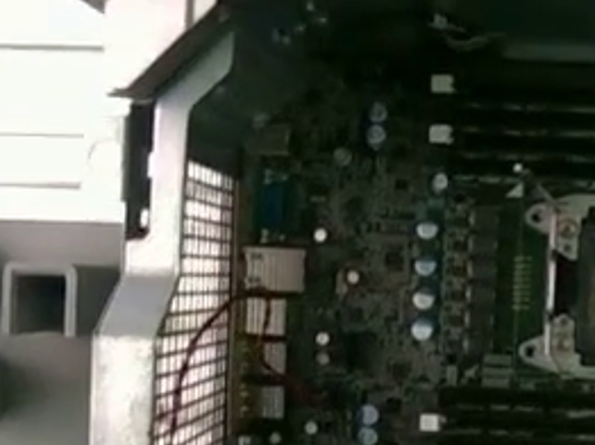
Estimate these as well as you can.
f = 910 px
Input: Is it the point at (266, 64) or the point at (264, 348) that's farther from the camera?
(A) the point at (264, 348)
(B) the point at (266, 64)
Output: (A)
Input: Depth estimate for the point at (555, 341), please.
(A) 112.6 cm
(B) 35.4 cm
(C) 19.9 cm
(D) 63.1 cm
Output: (B)
Input: what is distance of the point at (309, 60) to the camera
(A) 35.3 cm
(B) 68.8 cm
Output: (A)
